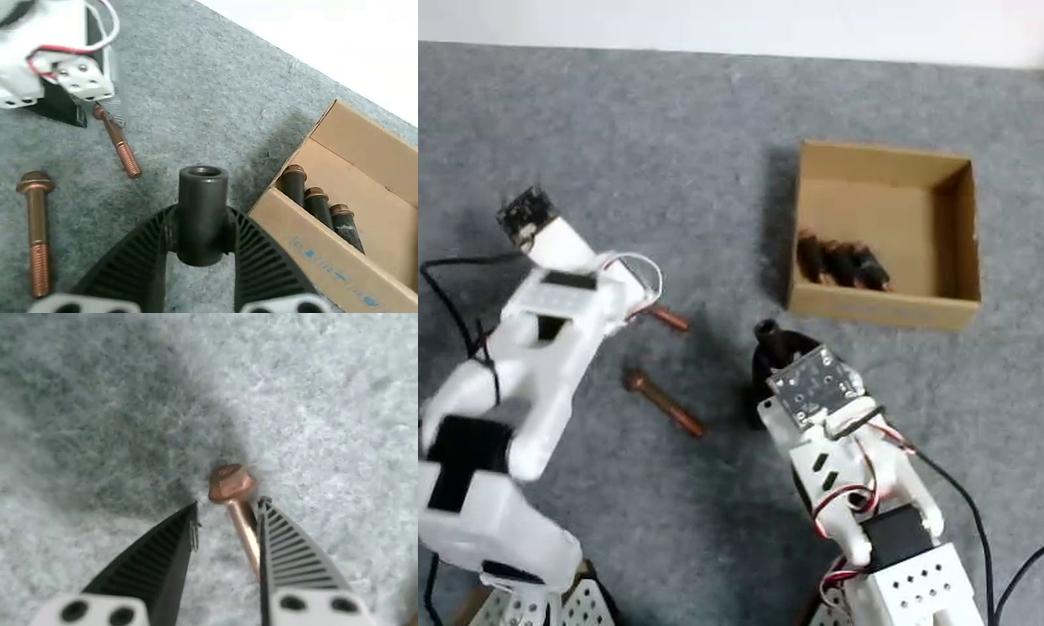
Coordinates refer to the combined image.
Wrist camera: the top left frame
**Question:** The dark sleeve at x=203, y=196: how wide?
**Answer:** 2.0 centimeters

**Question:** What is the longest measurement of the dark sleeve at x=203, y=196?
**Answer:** 4.1 centimeters

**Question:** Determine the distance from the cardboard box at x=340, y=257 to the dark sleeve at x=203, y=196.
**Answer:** 10.4 centimeters

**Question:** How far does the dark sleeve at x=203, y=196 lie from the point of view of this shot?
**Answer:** 11.3 centimeters

